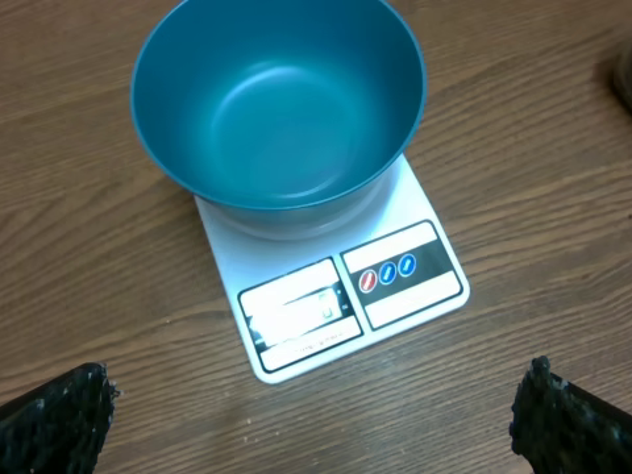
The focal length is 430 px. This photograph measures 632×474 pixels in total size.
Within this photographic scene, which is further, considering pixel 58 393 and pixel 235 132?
pixel 235 132

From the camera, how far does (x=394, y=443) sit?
265mm

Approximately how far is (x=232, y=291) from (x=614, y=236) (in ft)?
0.910

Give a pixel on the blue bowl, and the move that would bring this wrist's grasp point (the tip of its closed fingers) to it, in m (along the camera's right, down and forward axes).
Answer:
[279, 107], offset (-0.026, -0.127, 0.212)

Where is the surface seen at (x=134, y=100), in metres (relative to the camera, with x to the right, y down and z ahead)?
(-0.100, -0.076, 0.237)

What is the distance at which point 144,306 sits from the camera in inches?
11.87

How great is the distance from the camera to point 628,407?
268 mm

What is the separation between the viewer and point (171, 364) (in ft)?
0.940

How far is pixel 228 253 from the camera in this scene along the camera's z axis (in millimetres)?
289

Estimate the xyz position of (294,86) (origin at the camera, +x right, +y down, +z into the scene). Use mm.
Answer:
(-16, -110, 313)

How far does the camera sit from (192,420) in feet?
0.898

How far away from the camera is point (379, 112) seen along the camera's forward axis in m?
0.294

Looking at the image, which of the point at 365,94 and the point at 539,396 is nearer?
the point at 539,396

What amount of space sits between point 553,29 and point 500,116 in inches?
4.43

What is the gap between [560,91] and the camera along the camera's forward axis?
0.356m

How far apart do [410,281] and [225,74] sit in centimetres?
19.4

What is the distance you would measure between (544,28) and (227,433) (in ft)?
1.390

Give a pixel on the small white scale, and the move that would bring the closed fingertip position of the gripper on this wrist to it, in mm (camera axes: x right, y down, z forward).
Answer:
(345, 296), offset (19, 5, 186)
